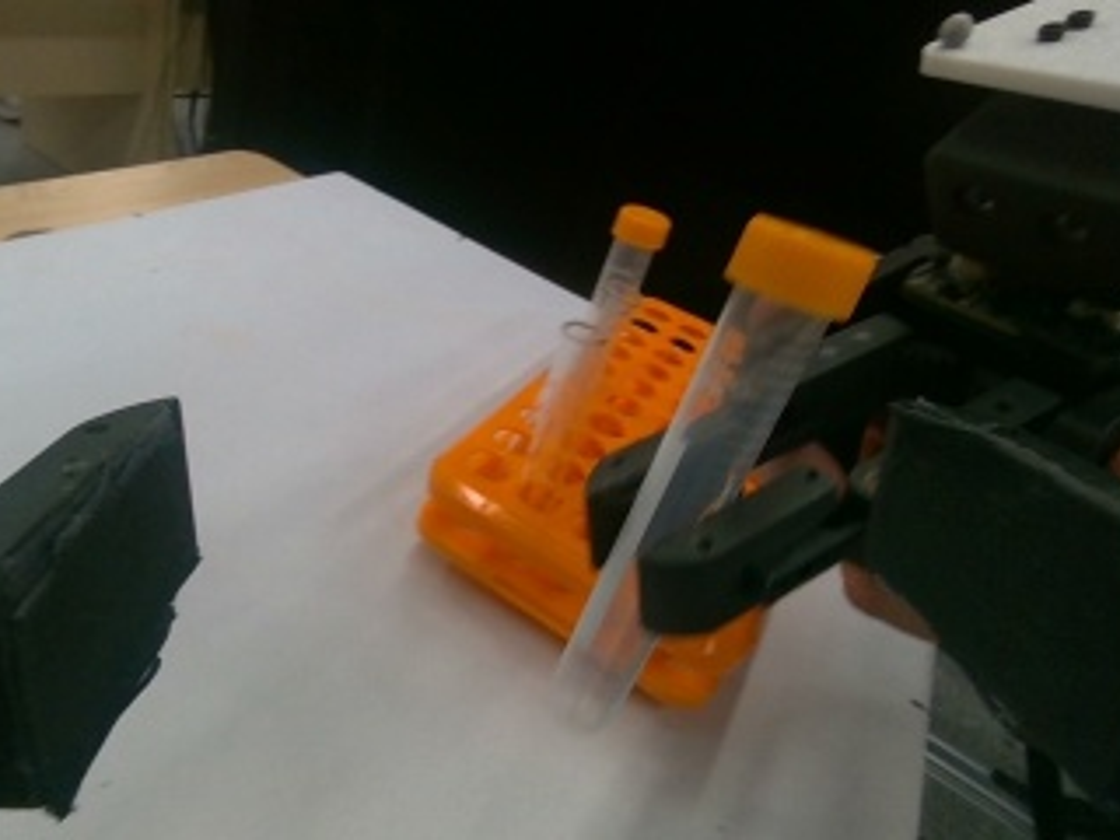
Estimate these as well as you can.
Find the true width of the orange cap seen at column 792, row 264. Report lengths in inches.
About 0.4 in across.
